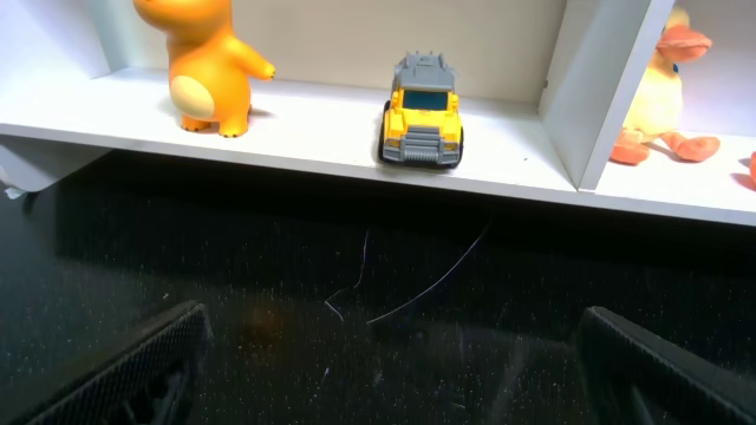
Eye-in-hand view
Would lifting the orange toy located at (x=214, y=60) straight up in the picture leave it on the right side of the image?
no

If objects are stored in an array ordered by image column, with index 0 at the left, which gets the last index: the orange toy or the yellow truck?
the yellow truck

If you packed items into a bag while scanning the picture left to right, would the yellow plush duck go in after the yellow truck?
yes

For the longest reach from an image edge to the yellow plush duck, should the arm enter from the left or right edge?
left

